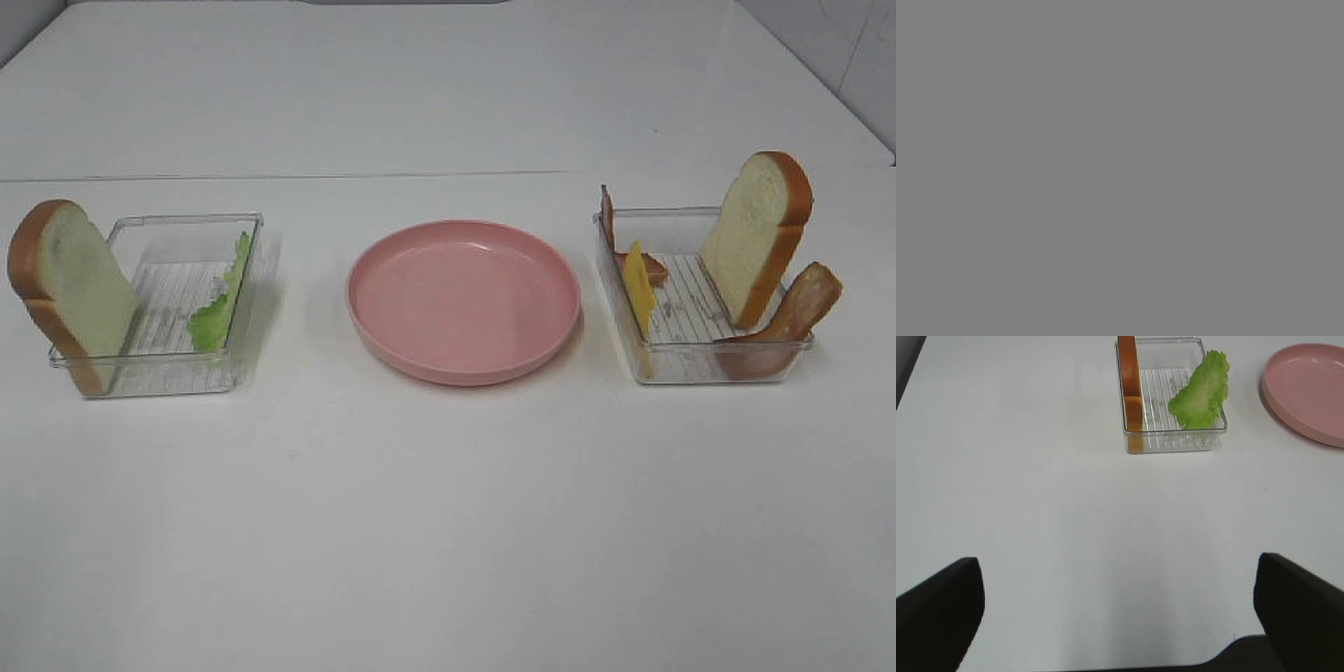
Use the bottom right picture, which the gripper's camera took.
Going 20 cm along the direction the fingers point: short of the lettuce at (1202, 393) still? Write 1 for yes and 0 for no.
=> 1
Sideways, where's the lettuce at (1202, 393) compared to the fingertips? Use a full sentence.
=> The arm's lateral step to align the jaws with the lettuce at (1202, 393) is 4.9 in right.
